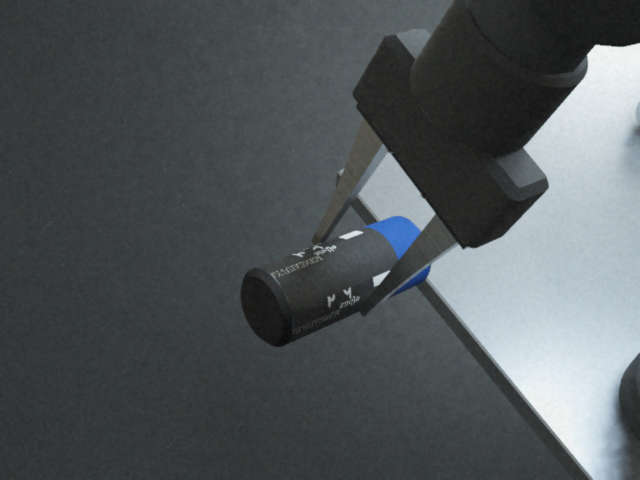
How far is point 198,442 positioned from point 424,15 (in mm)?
1145

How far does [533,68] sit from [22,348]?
1319 mm

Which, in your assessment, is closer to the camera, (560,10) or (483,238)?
(560,10)

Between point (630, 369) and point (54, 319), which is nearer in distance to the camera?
point (630, 369)

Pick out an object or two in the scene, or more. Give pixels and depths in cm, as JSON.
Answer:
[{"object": "can", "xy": [325, 281], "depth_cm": 52.5}]

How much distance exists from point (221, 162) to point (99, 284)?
0.363 metres

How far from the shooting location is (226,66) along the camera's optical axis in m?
1.879

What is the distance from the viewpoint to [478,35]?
376 mm

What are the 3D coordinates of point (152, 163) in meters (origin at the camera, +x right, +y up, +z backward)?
(-0.349, 0.160, -1.728)

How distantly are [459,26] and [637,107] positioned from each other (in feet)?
1.741

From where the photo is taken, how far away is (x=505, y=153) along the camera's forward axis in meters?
0.417

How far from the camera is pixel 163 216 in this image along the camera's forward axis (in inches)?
65.28

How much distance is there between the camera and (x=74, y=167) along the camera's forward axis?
5.635 ft

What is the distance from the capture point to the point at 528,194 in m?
0.417

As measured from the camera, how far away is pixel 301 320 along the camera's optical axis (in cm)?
51.4

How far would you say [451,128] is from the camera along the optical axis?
0.405 meters

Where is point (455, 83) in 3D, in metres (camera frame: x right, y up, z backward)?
(0.064, 0.074, -0.391)

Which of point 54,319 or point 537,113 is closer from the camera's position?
point 537,113
